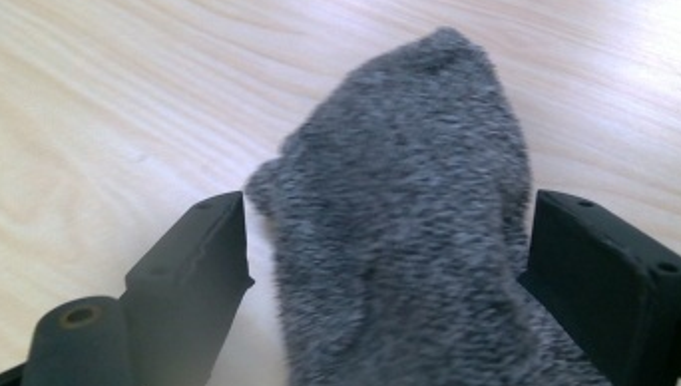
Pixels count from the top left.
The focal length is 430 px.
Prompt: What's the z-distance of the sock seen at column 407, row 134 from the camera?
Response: Along the camera's viewing axis, the sock seen at column 407, row 134 is 171mm out.

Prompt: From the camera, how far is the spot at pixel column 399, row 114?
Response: The spot at pixel column 399, row 114 is at a depth of 178mm.

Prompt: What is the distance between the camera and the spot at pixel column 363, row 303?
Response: The camera depth at the spot at pixel column 363, row 303 is 137mm.

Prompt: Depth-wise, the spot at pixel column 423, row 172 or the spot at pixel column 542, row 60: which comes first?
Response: Between the spot at pixel column 423, row 172 and the spot at pixel column 542, row 60, the one that comes first in depth is the spot at pixel column 423, row 172.

